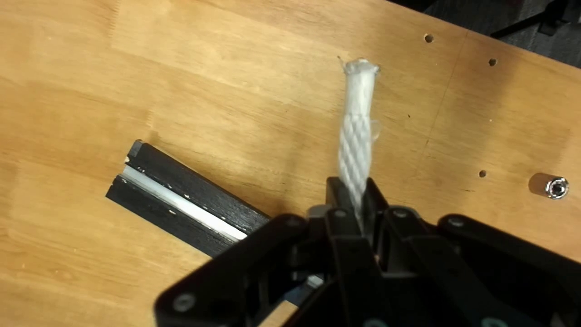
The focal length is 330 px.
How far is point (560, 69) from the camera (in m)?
0.395
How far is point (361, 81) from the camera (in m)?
0.166
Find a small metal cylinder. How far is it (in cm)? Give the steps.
Location: (547, 185)
Edges: (546, 197), (551, 175)
Size in pixels = sqrt((551 - 546)**2 + (197 - 175)**2) = 23 px
Real size ~ 2.6 cm
Depth = focal length * real size / size in pixels = 330 * 2.6 / 23 = 37.3 cm
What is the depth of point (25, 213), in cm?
40.0
